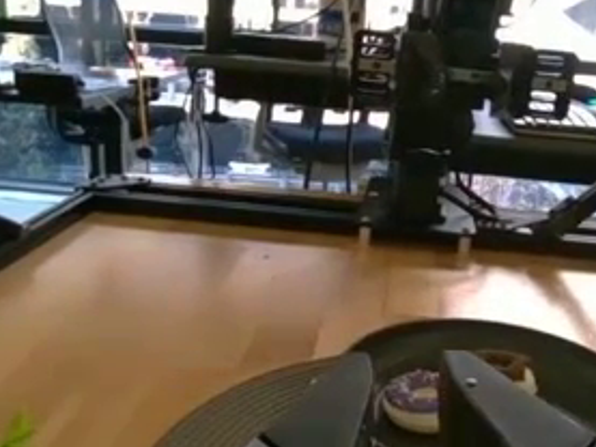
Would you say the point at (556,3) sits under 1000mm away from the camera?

No.

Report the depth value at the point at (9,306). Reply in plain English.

The estimated depth of the point at (9,306) from the camera is 532mm.

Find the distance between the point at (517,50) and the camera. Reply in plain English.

The photo places the point at (517,50) at a depth of 573mm.

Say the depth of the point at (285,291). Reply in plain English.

The distance from the camera to the point at (285,291) is 592mm.

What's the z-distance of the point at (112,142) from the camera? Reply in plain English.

The point at (112,142) is at a depth of 2013mm.

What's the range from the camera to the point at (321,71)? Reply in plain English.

The point at (321,71) sits 1038mm from the camera.

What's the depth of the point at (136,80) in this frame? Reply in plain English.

The range from the camera to the point at (136,80) is 2076mm.

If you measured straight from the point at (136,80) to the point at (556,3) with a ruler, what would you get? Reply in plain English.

The segment joining the point at (136,80) and the point at (556,3) has a length of 1771mm.

